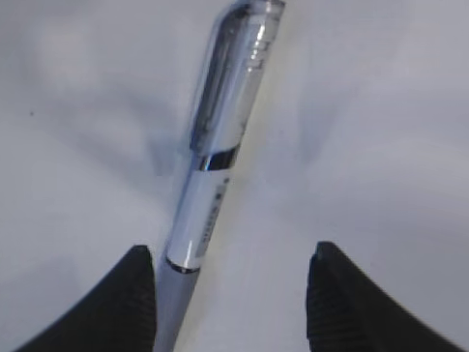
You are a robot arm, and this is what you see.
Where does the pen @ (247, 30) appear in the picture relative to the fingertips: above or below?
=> Above
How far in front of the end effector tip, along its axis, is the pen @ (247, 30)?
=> Roughly 35 millimetres
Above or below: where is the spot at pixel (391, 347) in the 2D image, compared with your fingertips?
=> Below
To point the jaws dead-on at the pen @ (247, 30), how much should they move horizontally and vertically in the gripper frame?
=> Right: 6 millimetres, then up: 51 millimetres
